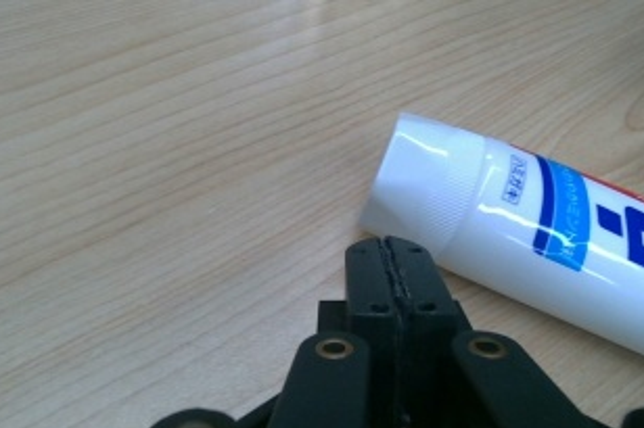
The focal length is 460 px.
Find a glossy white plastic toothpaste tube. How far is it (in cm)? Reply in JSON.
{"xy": [642, 274], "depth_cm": 11.6}
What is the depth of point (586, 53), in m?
0.198
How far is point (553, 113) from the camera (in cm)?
18.0
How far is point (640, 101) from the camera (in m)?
0.187
